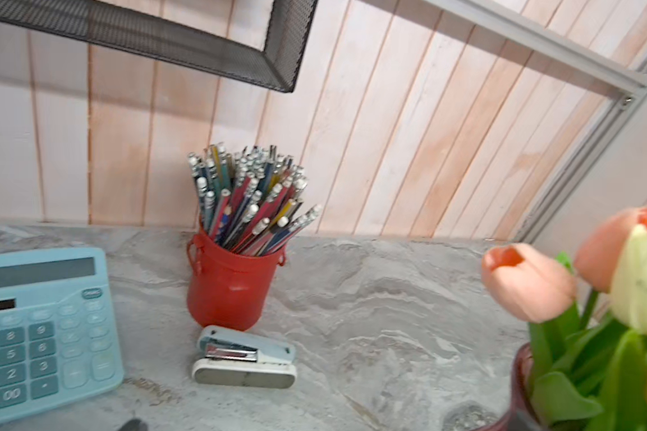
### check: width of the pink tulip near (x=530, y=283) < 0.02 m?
No.

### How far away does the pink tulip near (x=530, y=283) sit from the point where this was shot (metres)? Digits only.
0.177

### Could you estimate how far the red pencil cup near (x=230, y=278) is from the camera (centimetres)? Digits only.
38.1

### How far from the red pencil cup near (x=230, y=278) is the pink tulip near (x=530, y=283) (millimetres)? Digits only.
282

